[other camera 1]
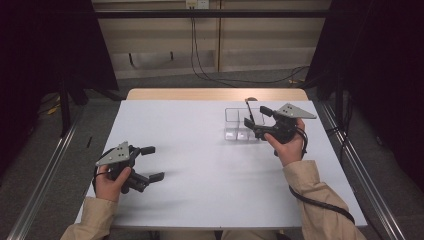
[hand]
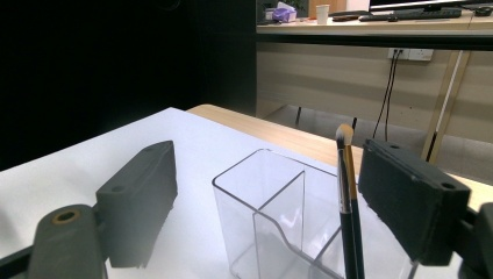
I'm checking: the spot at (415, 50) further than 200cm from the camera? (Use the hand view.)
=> no
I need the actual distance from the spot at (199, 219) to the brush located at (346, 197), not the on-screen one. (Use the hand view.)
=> 18.3cm
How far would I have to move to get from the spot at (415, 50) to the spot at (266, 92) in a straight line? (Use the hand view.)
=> 91.4cm
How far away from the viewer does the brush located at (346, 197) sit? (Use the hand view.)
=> 16.0cm
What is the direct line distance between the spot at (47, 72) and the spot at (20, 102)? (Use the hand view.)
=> 14.2cm
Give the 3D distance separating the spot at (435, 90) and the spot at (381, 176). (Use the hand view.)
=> 135.2cm
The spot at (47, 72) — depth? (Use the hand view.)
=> 93.4cm
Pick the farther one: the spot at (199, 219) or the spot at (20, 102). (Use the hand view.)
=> the spot at (20, 102)
